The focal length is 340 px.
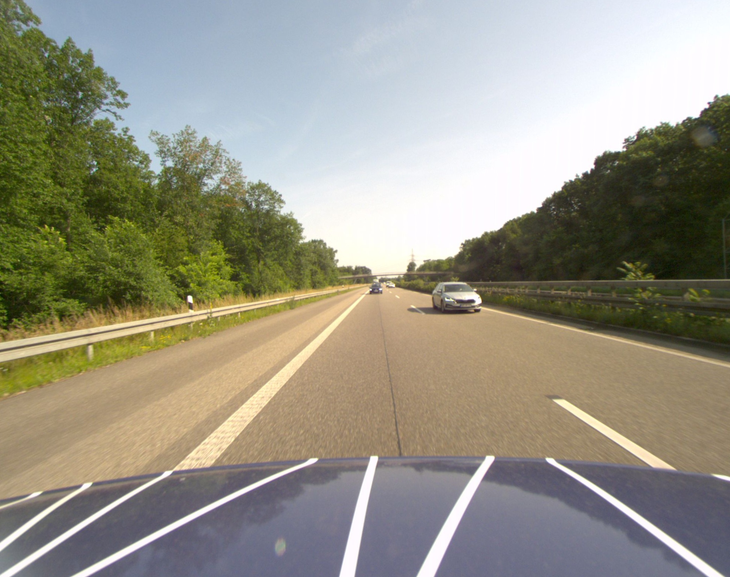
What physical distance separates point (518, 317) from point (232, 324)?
1177 cm

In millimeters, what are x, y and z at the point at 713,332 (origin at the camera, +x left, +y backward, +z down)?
(-7652, -7280, 954)

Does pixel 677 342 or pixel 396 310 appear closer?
pixel 677 342

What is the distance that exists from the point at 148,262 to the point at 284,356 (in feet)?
111

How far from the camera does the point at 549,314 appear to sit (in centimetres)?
1347

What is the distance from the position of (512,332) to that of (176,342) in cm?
1002

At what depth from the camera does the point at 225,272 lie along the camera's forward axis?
180 feet

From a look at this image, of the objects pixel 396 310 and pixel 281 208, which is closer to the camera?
pixel 396 310

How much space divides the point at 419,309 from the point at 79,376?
15463mm

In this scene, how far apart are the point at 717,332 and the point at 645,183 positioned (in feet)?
183

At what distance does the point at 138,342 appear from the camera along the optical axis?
9.17 m

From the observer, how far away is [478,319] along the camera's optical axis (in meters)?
14.4

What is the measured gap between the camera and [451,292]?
19.1 meters

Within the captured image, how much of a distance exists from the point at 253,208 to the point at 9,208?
46928 mm

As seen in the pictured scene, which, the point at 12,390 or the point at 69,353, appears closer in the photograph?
the point at 12,390

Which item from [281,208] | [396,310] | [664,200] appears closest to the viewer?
[396,310]

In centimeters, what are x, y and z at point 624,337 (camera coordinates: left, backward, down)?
(-693, -892, 131)

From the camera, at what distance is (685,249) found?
147ft

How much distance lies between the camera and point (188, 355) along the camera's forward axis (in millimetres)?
8738

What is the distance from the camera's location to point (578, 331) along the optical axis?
1015cm

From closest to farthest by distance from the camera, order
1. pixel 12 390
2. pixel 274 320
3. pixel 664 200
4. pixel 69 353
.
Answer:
pixel 12 390, pixel 69 353, pixel 274 320, pixel 664 200

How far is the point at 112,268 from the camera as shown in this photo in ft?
92.5

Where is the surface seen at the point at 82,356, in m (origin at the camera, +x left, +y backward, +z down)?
(6.29, -7.86, 1.51)
